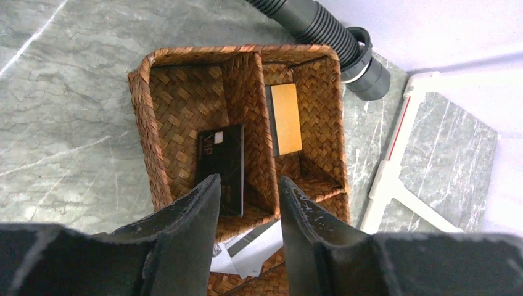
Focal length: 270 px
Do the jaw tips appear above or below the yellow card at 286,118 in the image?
below
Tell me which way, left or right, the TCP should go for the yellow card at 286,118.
right
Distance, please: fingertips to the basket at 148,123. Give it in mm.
approx. 95 millimetres
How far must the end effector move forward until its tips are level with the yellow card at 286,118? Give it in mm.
approx. 159 millimetres
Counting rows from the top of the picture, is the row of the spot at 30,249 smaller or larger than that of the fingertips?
larger
